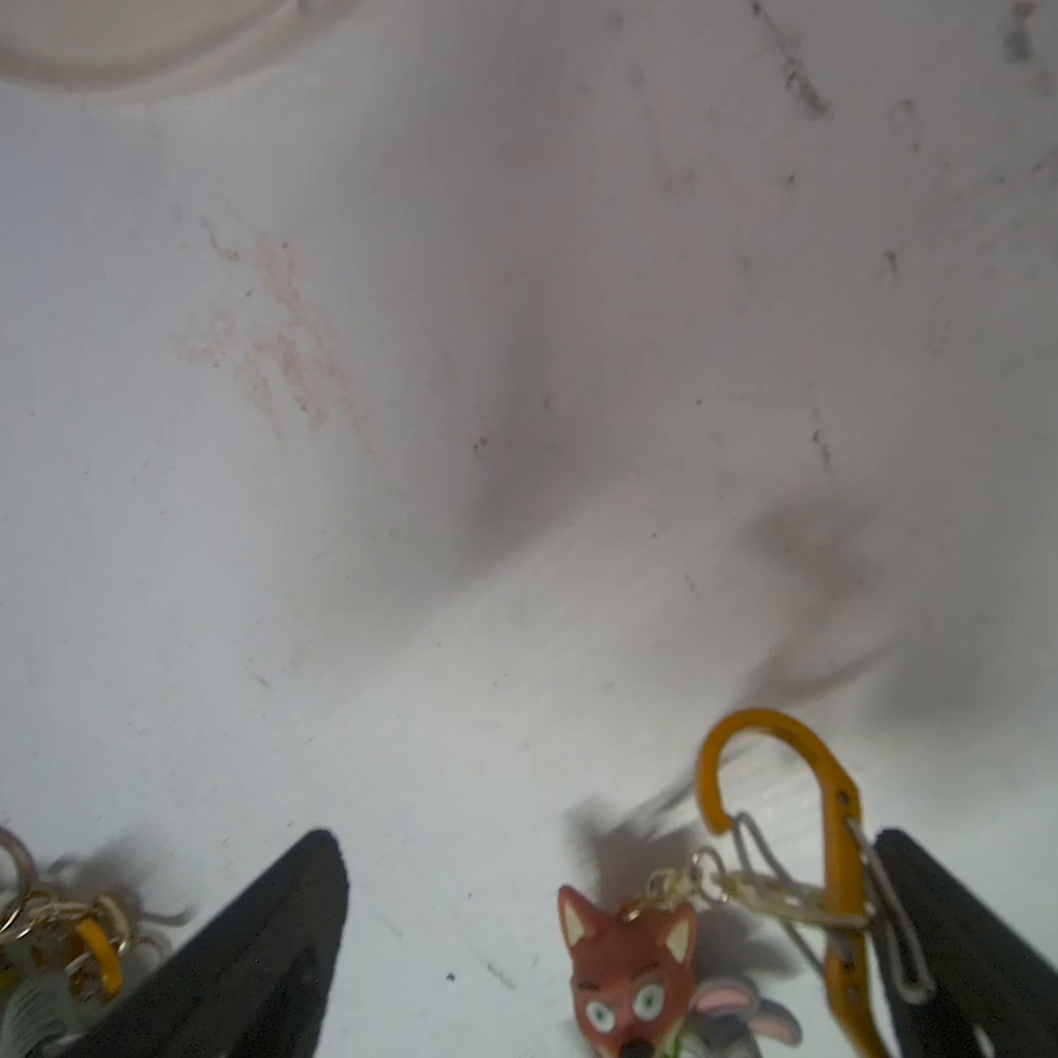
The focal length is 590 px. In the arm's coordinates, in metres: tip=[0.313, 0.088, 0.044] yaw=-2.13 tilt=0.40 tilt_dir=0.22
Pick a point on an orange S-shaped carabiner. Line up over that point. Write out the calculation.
Orange S-shaped carabiner: at (844, 872)
Spot straight below the gripper: (649, 752)
Error right in the picture ≈ 0.038 m
Error up in the picture ≈ -0.010 m
Picture right, in the arm's axes = (cos(yaw), sin(yaw)) = (cos(-2.13), sin(-2.13)) = (-0.531, -0.848)
Picture up, in the arm's axes = (-sin(yaw), cos(yaw)) = (0.848, -0.531)
Move = error right × picture right + error up × picture up = 0.038 × (-0.531, -0.848) + (-0.010) × (0.848, -0.531) = (-0.029, -0.027) m
Goal = tip + move = (0.313, 0.088) + (-0.029, -0.027) = (0.284, 0.061) m
Distance to move = √((-0.029)² + (-0.027)²) = 0.040 m
Lined up before moving (within 0.02 m)? 0.040 ≥ 0.02, so no
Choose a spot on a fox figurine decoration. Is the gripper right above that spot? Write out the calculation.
Fox figurine decoration: at (632, 949)
Spot straight below the gripper: (649, 752)
Error right in the picture ≈ 0.001 m
Error up in the picture ≈ -0.029 m
Picture right, in the arm's axes = (cos(yaw), sin(yaw)) = (cos(-2.13), sin(-2.13)) = (-0.531, -0.848)
Picture up, in the arm's axes = (-sin(yaw), cos(yaw)) = (0.848, -0.531)
Move = error right × picture right + error up × picture up = 0.001 × (-0.531, -0.848) + (-0.029) × (0.848, -0.531) = (-0.025, 0.015) m
Goal = tip + move = (0.313, 0.088) + (-0.025, 0.015) = (0.288, 0.103) m
Distance to move = √((-0.025)² + 0.015²) = 0.029 m
Lined up (within 0.02 m)? 0.029 ≥ 0.02, so no
